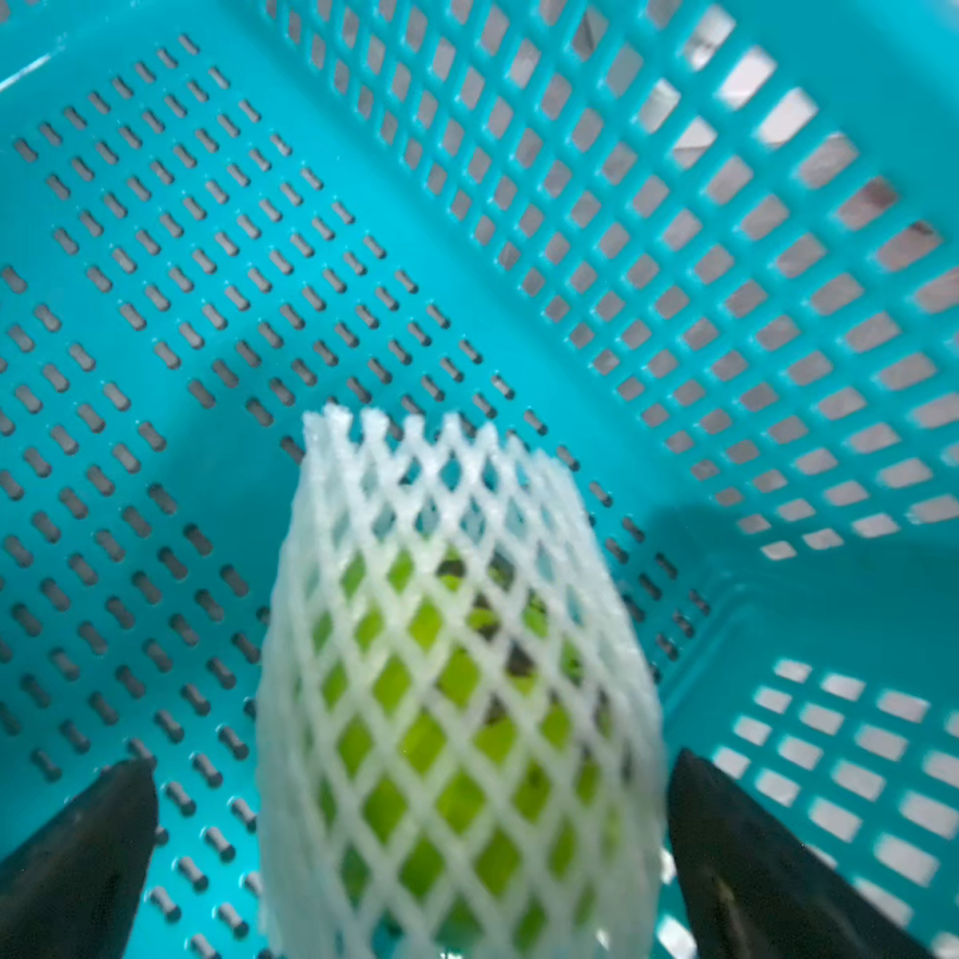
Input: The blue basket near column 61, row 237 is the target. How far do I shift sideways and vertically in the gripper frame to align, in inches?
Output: Left by 4.5 inches / up by 3.0 inches
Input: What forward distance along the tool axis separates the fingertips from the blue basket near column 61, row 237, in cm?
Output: 12.4 centimetres
